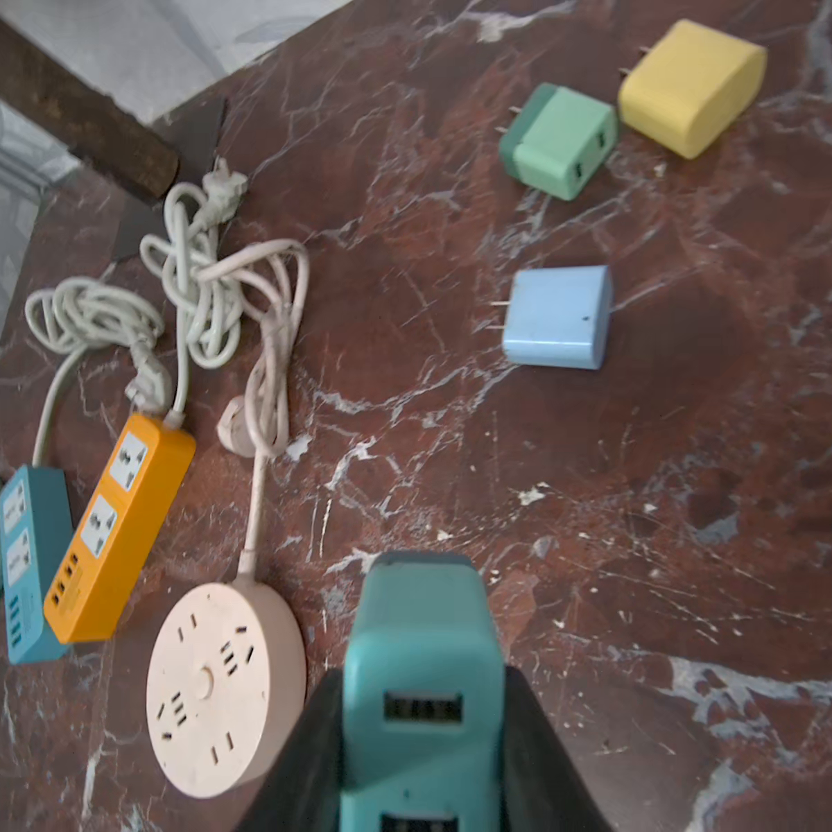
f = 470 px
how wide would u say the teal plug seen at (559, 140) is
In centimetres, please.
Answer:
5.1cm
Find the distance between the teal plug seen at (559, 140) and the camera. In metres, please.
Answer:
0.239m
